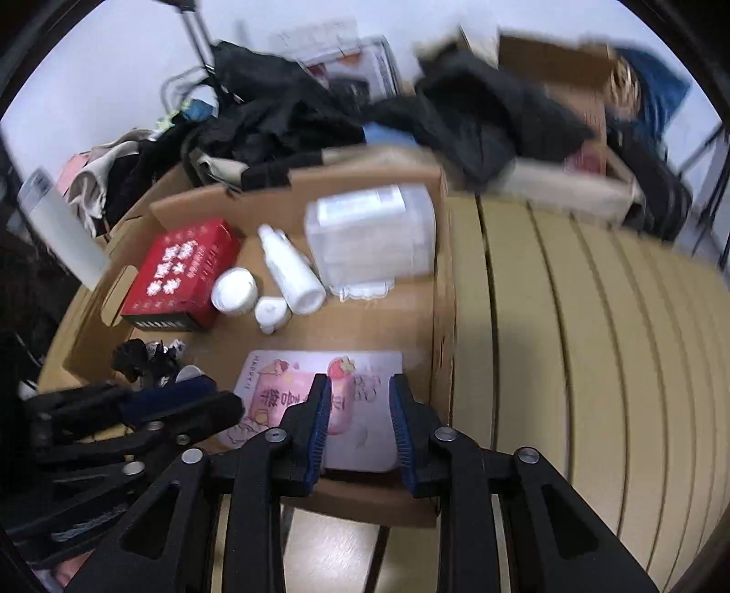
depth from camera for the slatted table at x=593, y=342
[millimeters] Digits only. 162
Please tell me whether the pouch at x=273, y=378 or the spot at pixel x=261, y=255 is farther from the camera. spot at pixel x=261, y=255
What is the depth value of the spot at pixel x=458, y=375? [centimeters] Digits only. 17.0
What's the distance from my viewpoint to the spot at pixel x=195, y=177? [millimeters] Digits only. 436
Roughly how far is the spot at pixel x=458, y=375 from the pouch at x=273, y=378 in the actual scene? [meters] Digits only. 0.117
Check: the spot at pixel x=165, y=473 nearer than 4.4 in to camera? Yes.
